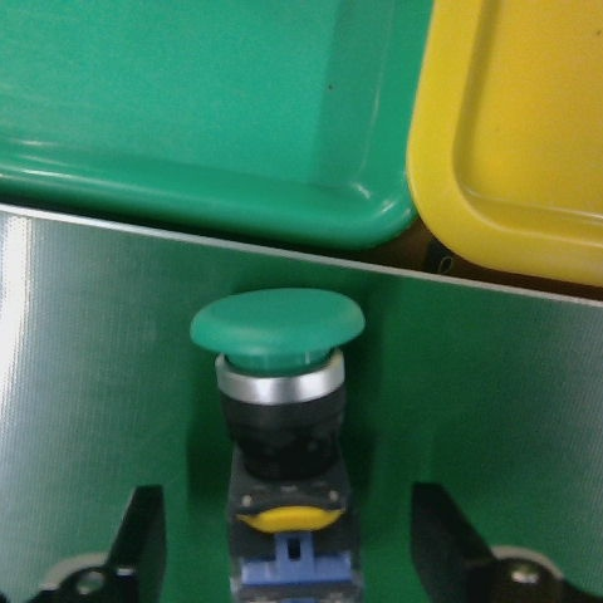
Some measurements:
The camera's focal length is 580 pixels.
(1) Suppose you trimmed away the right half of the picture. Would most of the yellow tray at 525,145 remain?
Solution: no
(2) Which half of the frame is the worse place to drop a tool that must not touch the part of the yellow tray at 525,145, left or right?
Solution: right
